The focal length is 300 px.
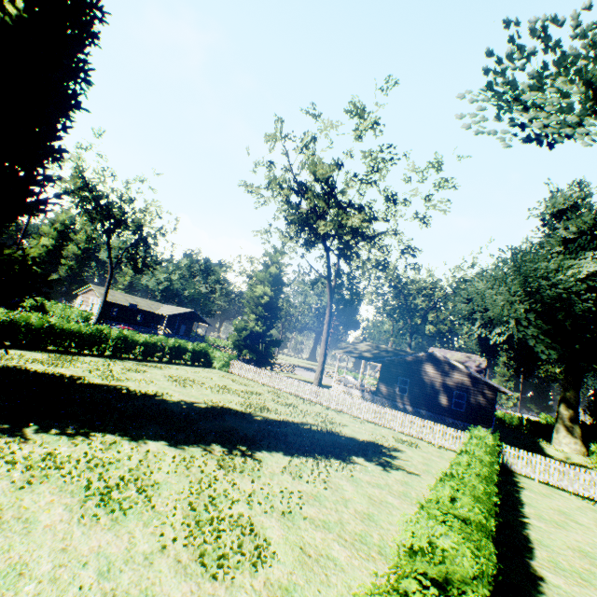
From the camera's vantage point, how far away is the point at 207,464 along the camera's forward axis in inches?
354

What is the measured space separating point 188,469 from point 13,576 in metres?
4.44

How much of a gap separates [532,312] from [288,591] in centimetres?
3241

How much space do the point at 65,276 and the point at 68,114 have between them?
83776 millimetres

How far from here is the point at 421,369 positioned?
29.2 meters

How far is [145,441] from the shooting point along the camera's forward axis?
959cm

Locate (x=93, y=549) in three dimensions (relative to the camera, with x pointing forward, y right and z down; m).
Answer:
(4.97, -3.41, 4.18)

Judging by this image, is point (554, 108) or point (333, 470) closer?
point (554, 108)

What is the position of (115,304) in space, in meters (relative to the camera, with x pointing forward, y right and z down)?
(54.81, -33.66, 1.11)

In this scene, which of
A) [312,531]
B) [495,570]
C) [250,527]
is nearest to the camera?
[495,570]

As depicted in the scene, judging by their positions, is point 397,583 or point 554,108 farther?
point 554,108

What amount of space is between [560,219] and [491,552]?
122ft

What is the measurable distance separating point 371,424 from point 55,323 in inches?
907

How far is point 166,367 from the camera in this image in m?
24.3

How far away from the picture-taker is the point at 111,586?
4.40m

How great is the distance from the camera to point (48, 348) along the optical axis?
21.0 m

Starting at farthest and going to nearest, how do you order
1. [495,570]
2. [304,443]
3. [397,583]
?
1. [304,443]
2. [495,570]
3. [397,583]

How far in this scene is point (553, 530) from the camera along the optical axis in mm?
10242

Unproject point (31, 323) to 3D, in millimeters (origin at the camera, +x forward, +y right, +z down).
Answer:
(19672, -17612, 1629)

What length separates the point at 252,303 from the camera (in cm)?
3772

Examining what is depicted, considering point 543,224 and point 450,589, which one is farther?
point 543,224

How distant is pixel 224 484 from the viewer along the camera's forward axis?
26.5 ft

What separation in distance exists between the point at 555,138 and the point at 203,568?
582 inches
